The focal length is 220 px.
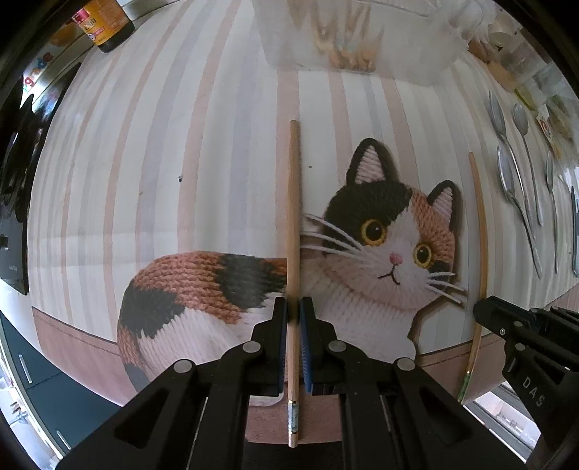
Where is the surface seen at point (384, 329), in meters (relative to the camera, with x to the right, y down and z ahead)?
(0.058, 0.053, 0.125)

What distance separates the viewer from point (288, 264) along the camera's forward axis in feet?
0.410

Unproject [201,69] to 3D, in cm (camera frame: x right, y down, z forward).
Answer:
(-7.6, -14.6, 12.9)

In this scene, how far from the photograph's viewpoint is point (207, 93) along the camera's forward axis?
12.9 centimetres

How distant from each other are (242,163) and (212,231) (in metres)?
0.045

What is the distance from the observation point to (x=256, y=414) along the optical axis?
123mm

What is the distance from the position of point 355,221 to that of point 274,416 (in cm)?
14.4

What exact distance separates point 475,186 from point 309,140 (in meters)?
0.136

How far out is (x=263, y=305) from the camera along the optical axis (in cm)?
12.5

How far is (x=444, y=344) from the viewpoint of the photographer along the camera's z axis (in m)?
0.125

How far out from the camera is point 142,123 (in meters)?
0.129

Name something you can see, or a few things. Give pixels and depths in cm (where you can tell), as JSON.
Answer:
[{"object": "clear plastic container", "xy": [362, 39]}, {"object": "cat-print mat", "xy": [163, 152], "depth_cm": 12.8}, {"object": "pale wooden chopstick", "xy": [294, 202], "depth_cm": 12.7}, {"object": "dark bottle", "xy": [105, 25]}]

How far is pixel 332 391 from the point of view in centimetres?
6.2

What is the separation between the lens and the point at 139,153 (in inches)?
5.04

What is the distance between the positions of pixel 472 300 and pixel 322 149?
0.157m
